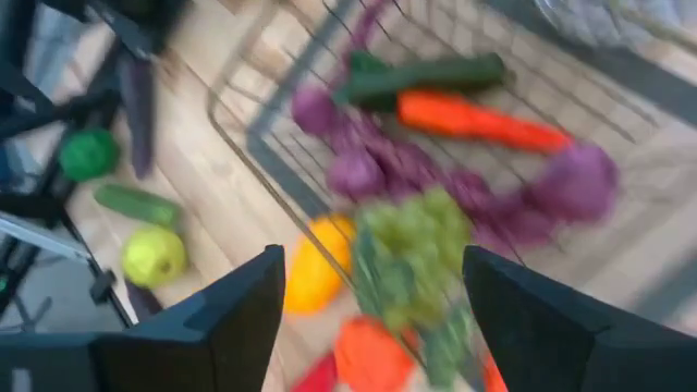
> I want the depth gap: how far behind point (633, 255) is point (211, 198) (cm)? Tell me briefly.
by 18.4 cm
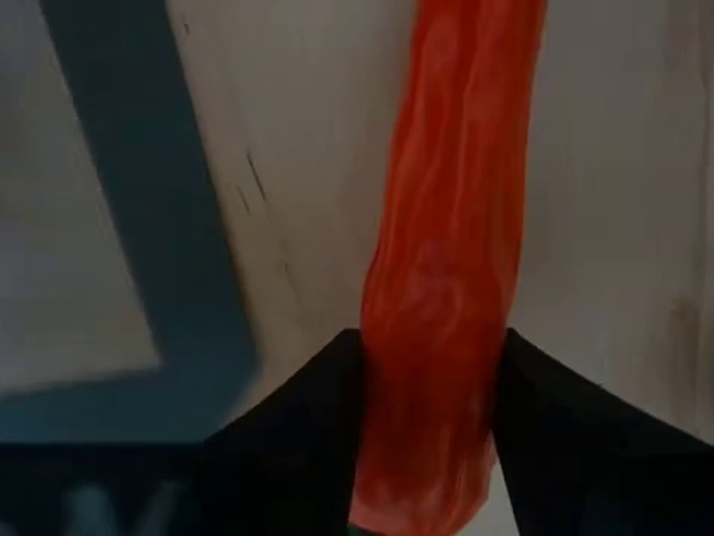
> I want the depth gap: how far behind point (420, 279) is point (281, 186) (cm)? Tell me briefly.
by 2.6 cm
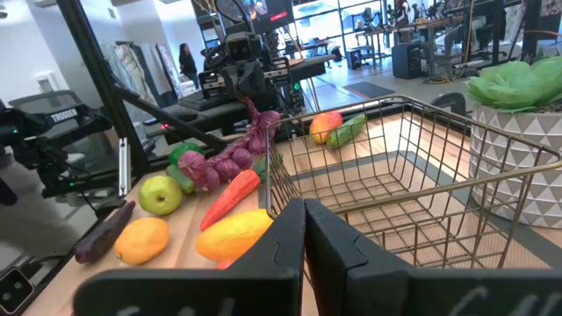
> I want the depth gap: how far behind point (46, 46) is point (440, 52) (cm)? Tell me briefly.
by 84.7 cm
